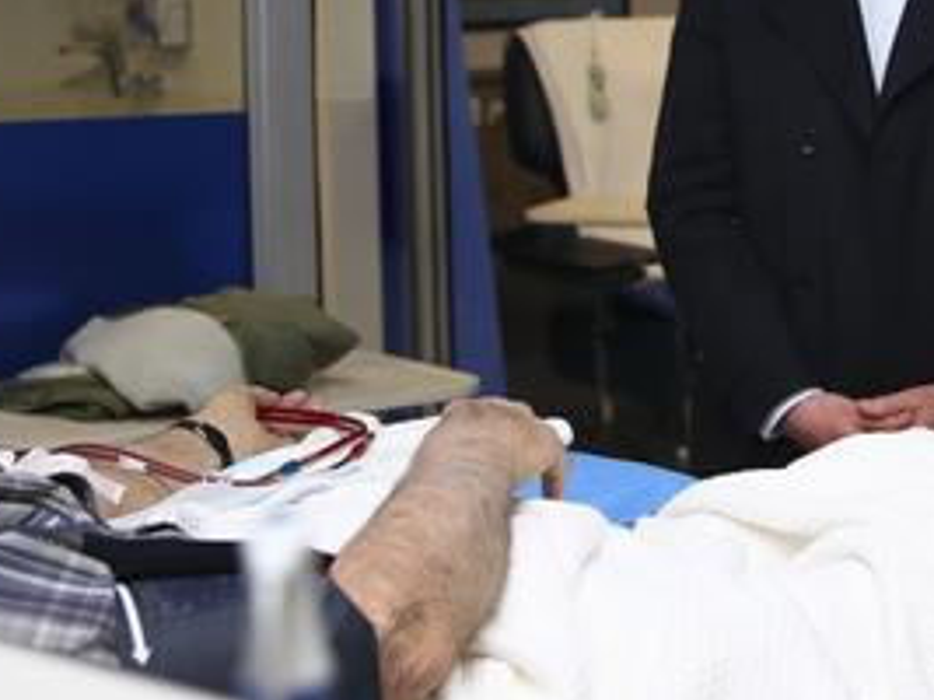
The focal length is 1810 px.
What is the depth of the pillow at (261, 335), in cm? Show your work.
Edge pixels: (184, 302), (359, 344)
Real span ≈ 27.3 cm
Apparent span = √((359 - 184)² + (344 - 302)²) = 180 px
Depth = focal length × real span / apparent span = 1810 × 27.3 / 180 = 274.5 cm
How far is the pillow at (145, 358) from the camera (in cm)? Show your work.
Edge pixels: (65, 358), (242, 352)
Real span ≈ 25.5 cm
Apparent span = √((242 - 65)² + (358 - 352)²) = 177 px
Depth = focal length × real span / apparent span = 1810 × 25.5 / 177 = 260.8 cm
